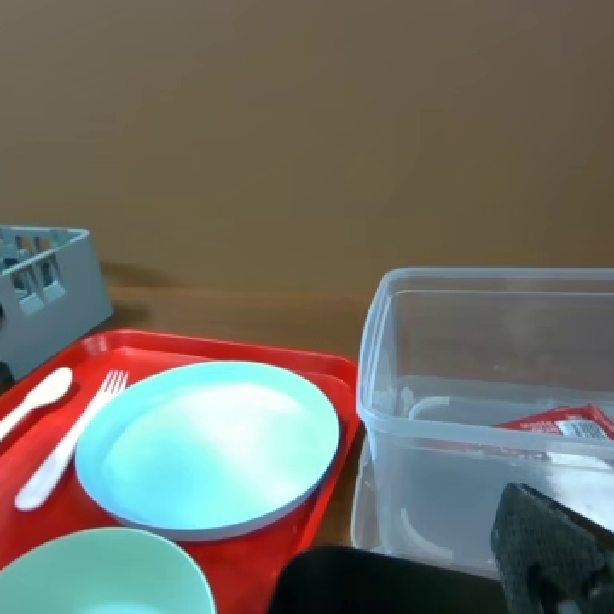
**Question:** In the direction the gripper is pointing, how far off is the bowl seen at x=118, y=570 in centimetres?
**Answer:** Around 12.4 centimetres

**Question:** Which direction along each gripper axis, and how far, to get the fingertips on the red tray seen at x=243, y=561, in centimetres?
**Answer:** Right by 0.7 centimetres / down by 18.7 centimetres / forward by 14.9 centimetres

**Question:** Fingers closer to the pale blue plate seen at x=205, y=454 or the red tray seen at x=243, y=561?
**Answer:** The red tray

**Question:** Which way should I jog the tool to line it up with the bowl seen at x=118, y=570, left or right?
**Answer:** Left

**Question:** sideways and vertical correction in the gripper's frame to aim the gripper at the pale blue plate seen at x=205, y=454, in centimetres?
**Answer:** Left by 1.8 centimetres / down by 18.7 centimetres

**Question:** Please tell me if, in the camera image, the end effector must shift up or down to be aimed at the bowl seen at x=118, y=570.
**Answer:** Down

